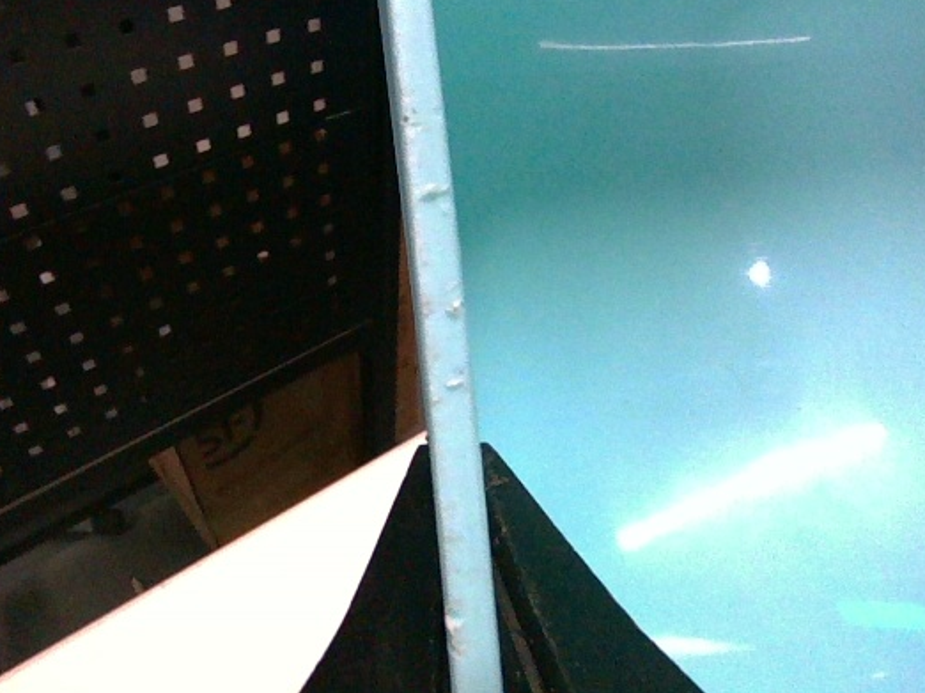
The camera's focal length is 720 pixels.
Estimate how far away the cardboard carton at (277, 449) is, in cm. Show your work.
True span: about 29.3 cm
Edge pixels: (183, 504), (363, 400)
Span in pixels = sqrt((363 - 183)^2 + (504 - 400)^2) = 208 px
Distance = focal length * true span / span in pixels = 720 * 29.3 / 208 = 101.4 cm
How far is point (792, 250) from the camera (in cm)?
17.3
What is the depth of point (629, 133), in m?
0.170
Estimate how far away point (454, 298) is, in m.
0.070
